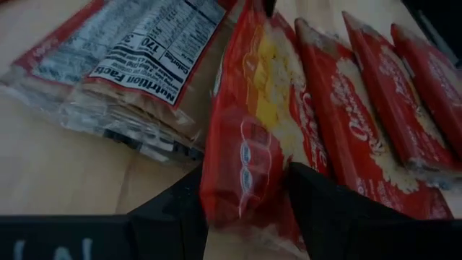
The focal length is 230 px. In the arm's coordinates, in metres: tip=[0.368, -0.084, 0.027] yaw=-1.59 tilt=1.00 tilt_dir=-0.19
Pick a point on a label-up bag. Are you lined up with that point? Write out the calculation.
Label-up bag: at (263, 134)
Going straight down, the gripper lands at: (254, 173)
Gap right in the image ~ -0.001 m
Gap up in the image ~ 0.010 m
Image right, in the arm's axes = (cos(yaw), sin(yaw)) = (cos(-1.59), sin(-1.59)) = (-0.019, -1.000)
Image up, in the arm's axes = (-sin(yaw), cos(yaw)) = (1.000, -0.019)
Move = gap right * image right + gap up * image up = -0.001 * (-0.019, -1.000) + 0.010 * (1.000, -0.019) = (0.010, 0.001) m
Target = tip + move = (0.368, -0.084) + (0.010, 0.001) = (0.378, -0.083) m
Distance to move = sqrt(0.010**2 + 0.001**2) = 0.010 m
Lined up (within 0.02 m)? 0.010 < 0.02, so yes
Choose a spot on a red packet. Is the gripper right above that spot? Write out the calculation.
Red packet: at (432, 71)
Going straight down, the gripper lands at: (254, 173)
Gap right in the image ~ 0.187 m
Gap up in the image ~ 0.130 m
Image right, in the arm's axes = (cos(yaw), sin(yaw)) = (cos(-1.59), sin(-1.59)) = (-0.019, -1.000)
Image up, in the arm's axes = (-sin(yaw), cos(yaw)) = (1.000, -0.019)
Move = gap right * image right + gap up * image up = 0.187 * (-0.019, -1.000) + 0.130 * (1.000, -0.019) = (0.126, -0.189) m
Target = tip + move = (0.368, -0.084) + (0.126, -0.189) = (0.494, -0.273) m
Distance to move = sqrt(0.126**2 + (-0.189)**2) = 0.227 m
Lined up (within 0.02 m)? 0.227 >= 0.02, so no
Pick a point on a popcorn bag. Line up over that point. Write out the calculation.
Popcorn bag: at (427, 158)
Going straight down, the gripper lands at: (254, 173)
Gap right in the image ~ 0.128 m
Gap up in the image ~ 0.029 m
Image right, in the arm's axes = (cos(yaw), sin(yaw)) = (cos(-1.59), sin(-1.59)) = (-0.019, -1.000)
Image up, in the arm's axes = (-sin(yaw), cos(yaw)) = (1.000, -0.019)
Move = gap right * image right + gap up * image up = 0.128 * (-0.019, -1.000) + 0.029 * (1.000, -0.019) = (0.027, -0.129) m
Target = tip + move = (0.368, -0.084) + (0.027, -0.129) = (0.395, -0.213) m
Distance to move = sqrt(0.027**2 + (-0.129)**2) = 0.132 m
Already lined up (within 0.02 m)? 0.132 >= 0.02, so no
